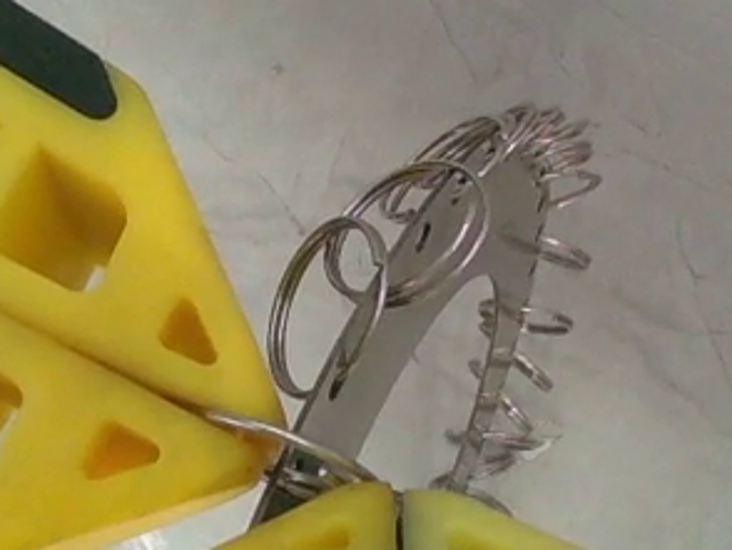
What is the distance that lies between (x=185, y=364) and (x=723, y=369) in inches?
7.45

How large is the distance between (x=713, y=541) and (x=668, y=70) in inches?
4.88

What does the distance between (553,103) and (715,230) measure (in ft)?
0.187

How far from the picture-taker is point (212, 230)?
0.293m

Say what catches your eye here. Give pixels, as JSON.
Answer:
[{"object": "keyring", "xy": [409, 317]}]

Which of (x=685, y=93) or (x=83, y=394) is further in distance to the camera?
(x=685, y=93)

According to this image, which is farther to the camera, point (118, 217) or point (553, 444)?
point (553, 444)

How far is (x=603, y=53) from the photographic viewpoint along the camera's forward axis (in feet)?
0.901

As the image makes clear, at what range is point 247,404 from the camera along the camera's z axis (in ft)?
0.302

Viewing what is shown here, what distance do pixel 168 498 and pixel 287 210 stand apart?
0.669 ft

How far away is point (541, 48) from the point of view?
0.280 metres

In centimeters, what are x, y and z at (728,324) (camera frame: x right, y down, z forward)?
(9.2, 1.2, 24.8)

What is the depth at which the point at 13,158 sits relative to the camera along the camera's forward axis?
8.4 centimetres

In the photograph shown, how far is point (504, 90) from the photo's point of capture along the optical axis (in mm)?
279

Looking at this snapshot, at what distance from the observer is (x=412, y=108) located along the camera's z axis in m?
0.286

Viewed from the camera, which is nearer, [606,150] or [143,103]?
[143,103]

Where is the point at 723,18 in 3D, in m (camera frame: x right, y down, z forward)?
(0.101, -0.072, 0.268)

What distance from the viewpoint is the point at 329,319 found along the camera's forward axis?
276mm
